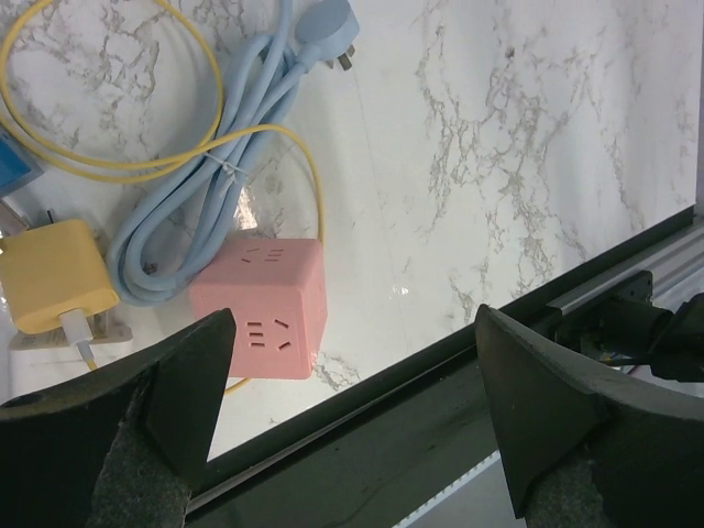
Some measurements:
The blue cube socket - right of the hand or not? No.
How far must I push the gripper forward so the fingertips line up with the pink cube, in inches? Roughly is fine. Approx. 2 inches.
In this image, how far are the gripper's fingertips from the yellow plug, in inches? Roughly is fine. Approx. 6 inches.
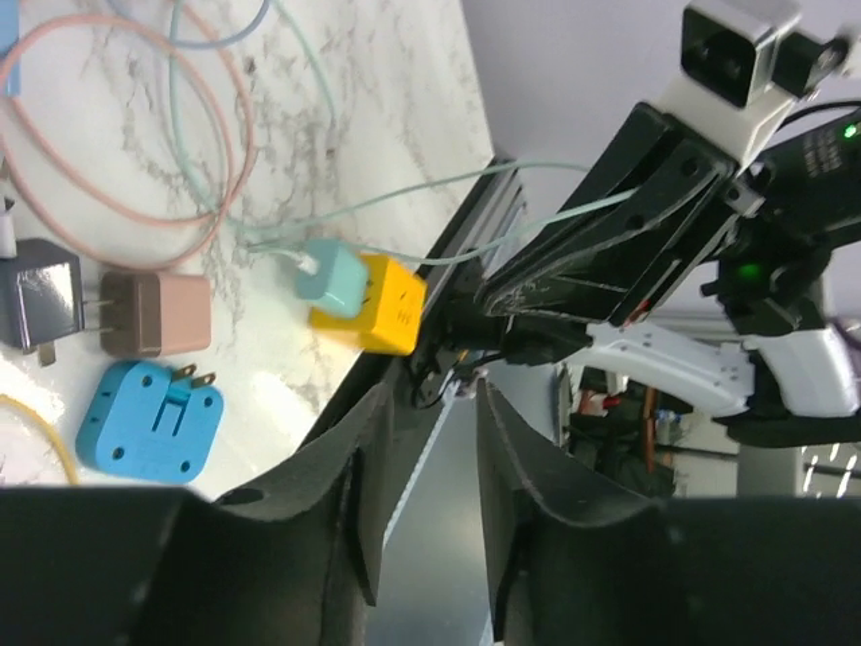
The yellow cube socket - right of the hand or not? No.
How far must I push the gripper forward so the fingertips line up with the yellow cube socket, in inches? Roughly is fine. Approx. 6 inches.
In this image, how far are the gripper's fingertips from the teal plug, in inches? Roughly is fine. Approx. 8 inches.
